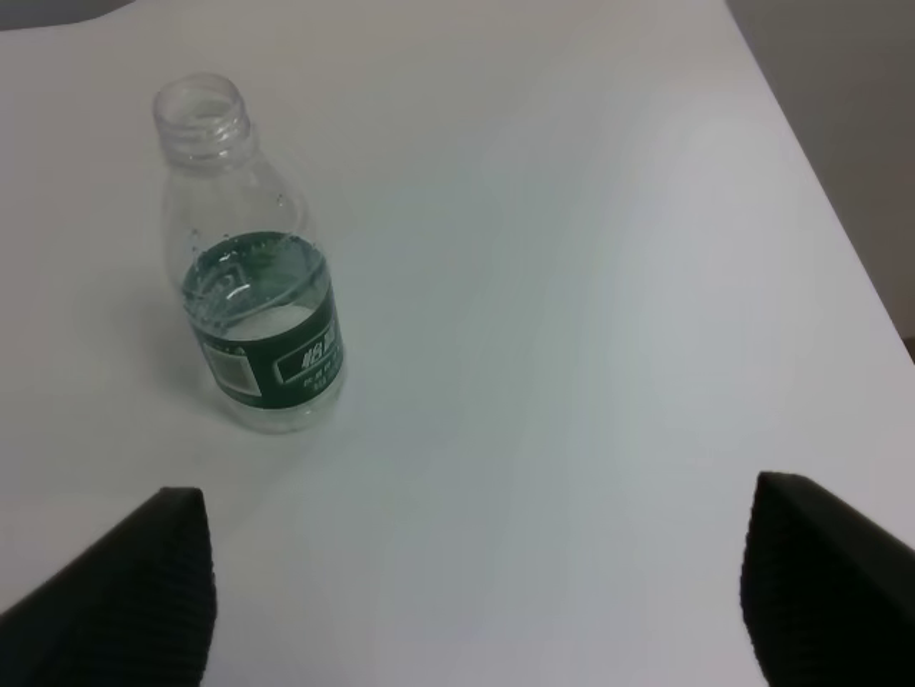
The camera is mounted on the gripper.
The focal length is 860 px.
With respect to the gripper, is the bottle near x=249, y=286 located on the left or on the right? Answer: My answer: left.
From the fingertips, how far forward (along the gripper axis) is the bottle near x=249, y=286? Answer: The bottle near x=249, y=286: 20.8 cm.
